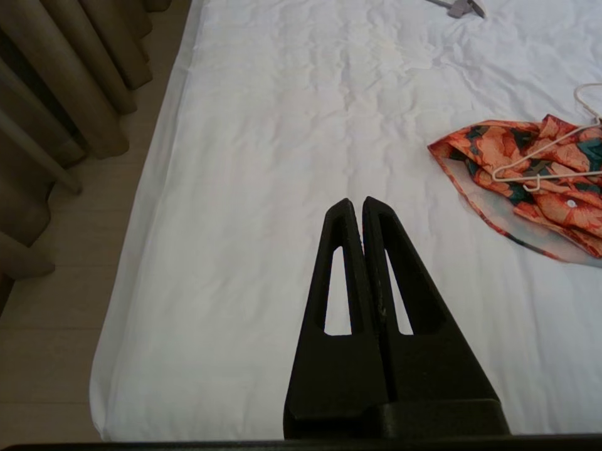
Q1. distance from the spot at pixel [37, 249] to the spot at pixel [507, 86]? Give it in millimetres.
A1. Close to 1476 mm.

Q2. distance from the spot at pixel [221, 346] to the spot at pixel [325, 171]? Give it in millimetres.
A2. Close to 322 mm.

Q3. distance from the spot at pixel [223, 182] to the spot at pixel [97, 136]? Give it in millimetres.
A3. Close to 1023 mm.

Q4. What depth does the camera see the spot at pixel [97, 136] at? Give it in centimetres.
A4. 148.3 cm.

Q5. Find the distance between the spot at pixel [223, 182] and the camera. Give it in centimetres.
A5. It's roughly 68.7 cm from the lens.

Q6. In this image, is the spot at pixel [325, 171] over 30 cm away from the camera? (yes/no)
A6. yes

